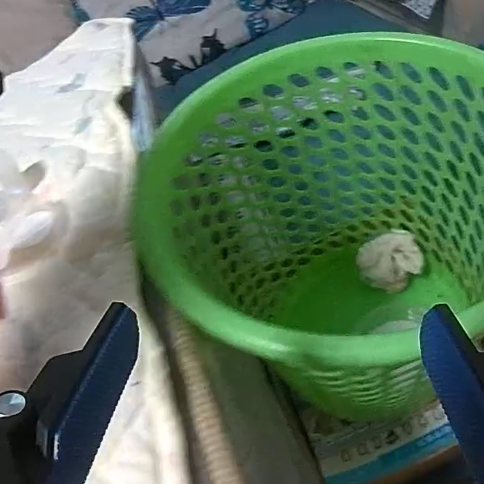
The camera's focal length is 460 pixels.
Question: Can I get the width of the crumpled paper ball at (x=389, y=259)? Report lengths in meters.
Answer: 0.065 m

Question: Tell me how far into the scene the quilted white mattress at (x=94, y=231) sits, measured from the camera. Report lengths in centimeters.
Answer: 26.7 cm

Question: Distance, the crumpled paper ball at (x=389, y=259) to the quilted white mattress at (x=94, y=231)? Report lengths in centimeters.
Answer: 28.1 cm

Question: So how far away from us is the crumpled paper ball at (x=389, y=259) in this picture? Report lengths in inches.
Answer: 17.2 in

